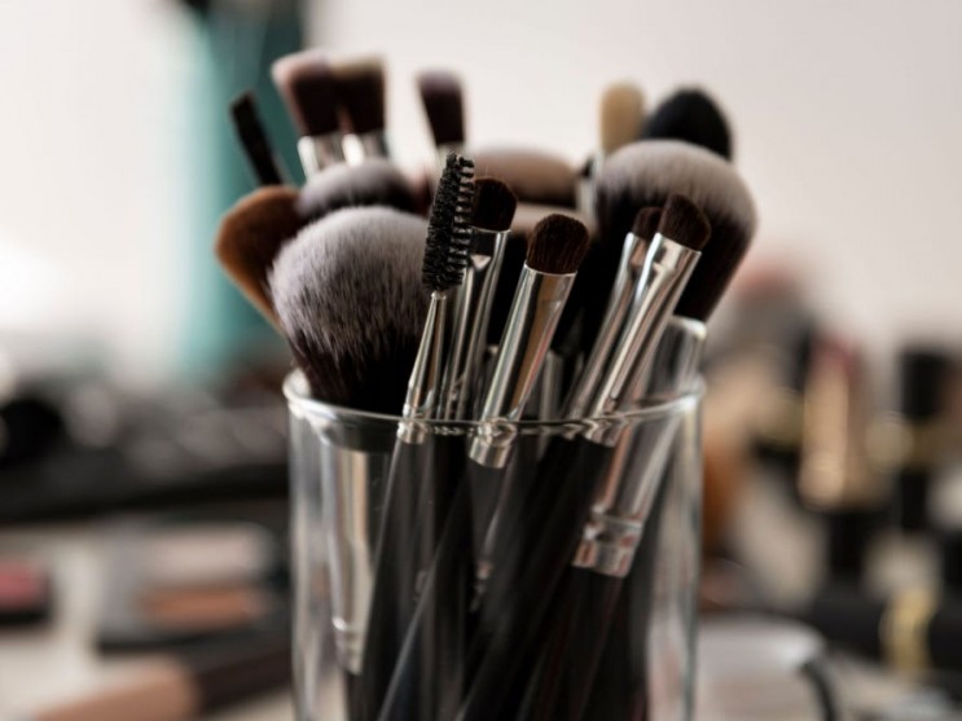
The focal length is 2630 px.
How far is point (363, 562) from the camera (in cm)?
53.2
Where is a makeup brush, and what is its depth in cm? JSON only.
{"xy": [477, 291], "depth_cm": 51.1}
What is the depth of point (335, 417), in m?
0.528
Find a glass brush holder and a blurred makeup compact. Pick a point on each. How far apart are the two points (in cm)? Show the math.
Glass brush holder: at (497, 565), depth ≈ 52.1 cm
Blurred makeup compact: at (190, 583), depth ≈ 80.5 cm
Offset in the image plane ≈ 11.3 cm
Depth offset = 80.5 - 52.1 = 28.4 cm
Straight-line distance = √(offset in the image plane² + depth offset²) = √(11.3² + 28.4²) = 30.6 cm
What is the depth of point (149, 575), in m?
0.809
